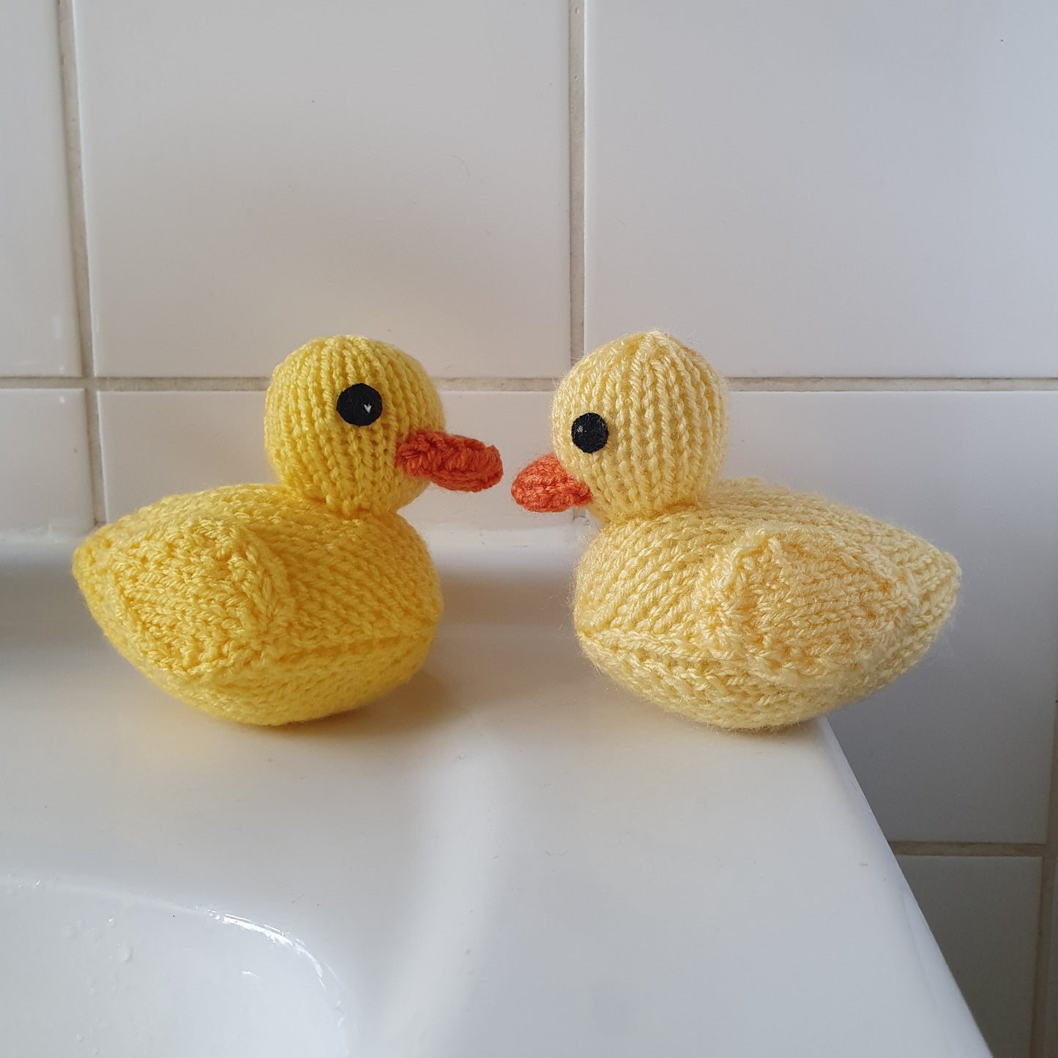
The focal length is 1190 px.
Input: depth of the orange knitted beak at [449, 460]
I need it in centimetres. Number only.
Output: 32.7
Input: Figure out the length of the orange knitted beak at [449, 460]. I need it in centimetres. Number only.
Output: 3.0
